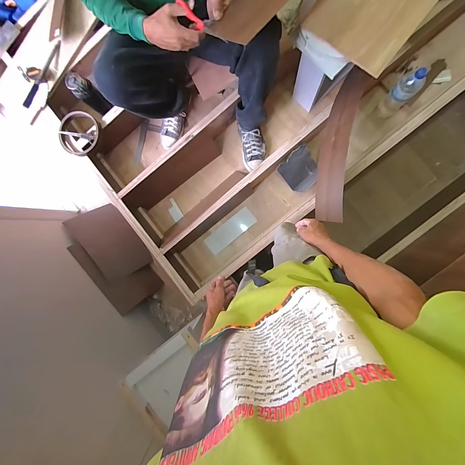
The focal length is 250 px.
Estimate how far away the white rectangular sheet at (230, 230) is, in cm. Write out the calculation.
Edge pixels: (208, 248), (251, 213)
Real span ≈ 26.6 cm
Span in the image = √((251 - 208)² + (248 - 213)²) = 55 px
Depth = focal length · real span / span in the image = 250 · 26.6 / 55 = 120.9 cm
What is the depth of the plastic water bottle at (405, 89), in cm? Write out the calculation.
Edge pixels: (377, 114), (427, 68)
Real span ≈ 26.1 cm
Span in the image = √((427 - 377)² + (114 - 68)²) = 68 px
Depth = focal length · real span / span in the image = 250 · 26.1 / 68 = 96.0 cm
